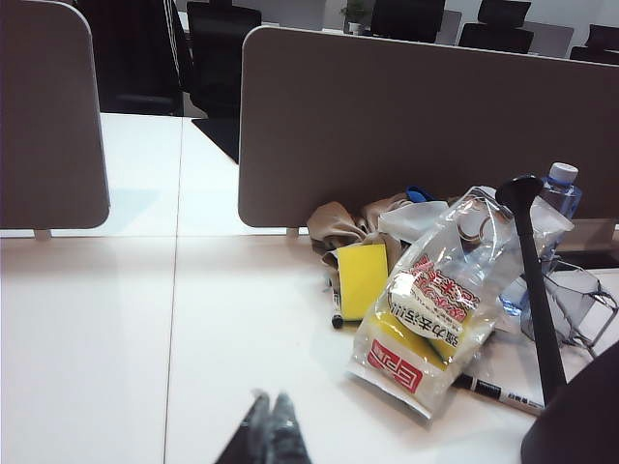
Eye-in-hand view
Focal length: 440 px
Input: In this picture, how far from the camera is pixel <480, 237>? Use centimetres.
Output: ~55.1 cm
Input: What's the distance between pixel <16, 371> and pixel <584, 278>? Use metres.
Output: ~0.716 m
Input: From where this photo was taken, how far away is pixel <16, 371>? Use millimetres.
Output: ~477 mm
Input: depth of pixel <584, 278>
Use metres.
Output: ~0.614 m
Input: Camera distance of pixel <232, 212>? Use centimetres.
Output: ~86.4 cm
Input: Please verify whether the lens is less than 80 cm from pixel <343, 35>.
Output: yes
